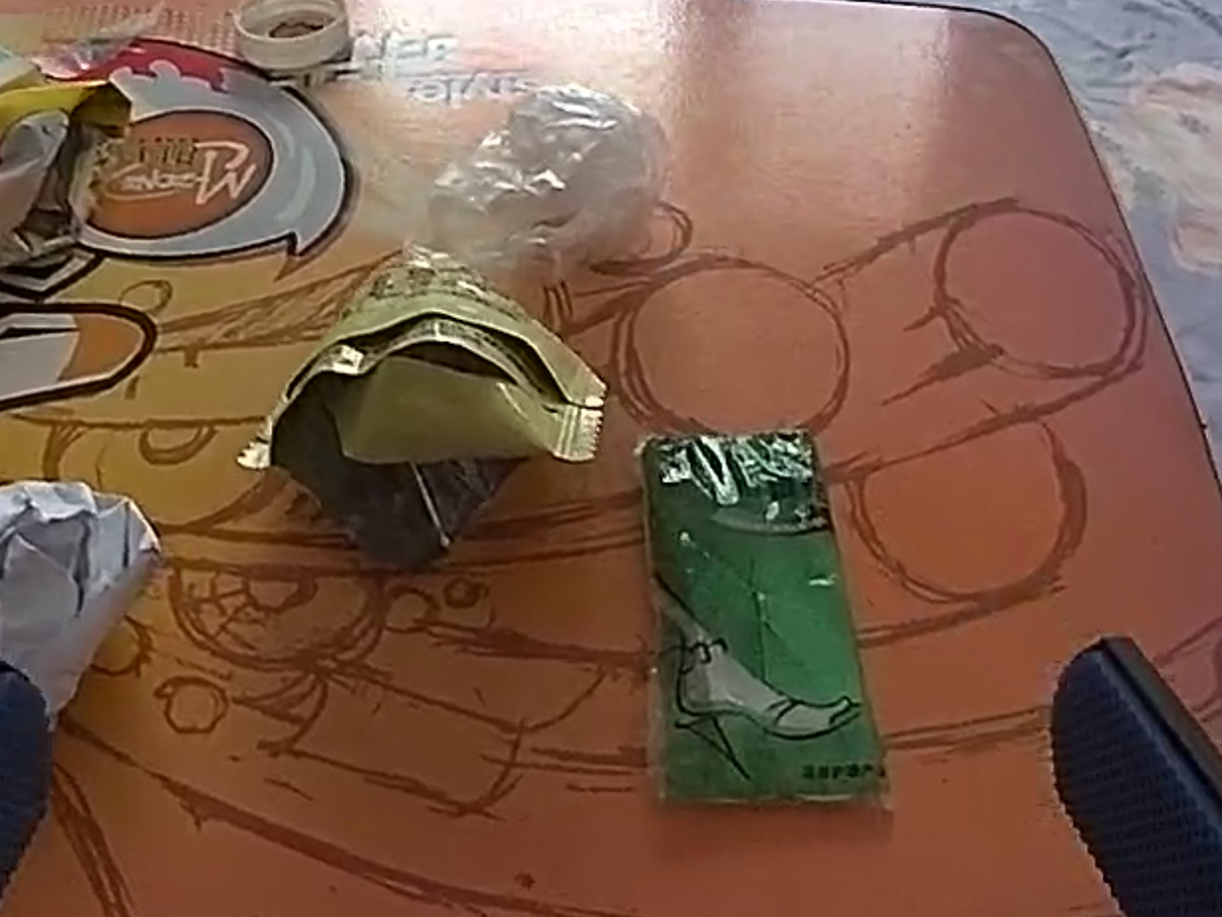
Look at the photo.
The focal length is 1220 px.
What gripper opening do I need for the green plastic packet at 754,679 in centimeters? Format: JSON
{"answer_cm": 4.0}

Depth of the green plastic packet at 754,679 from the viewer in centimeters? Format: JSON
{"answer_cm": 23.3}

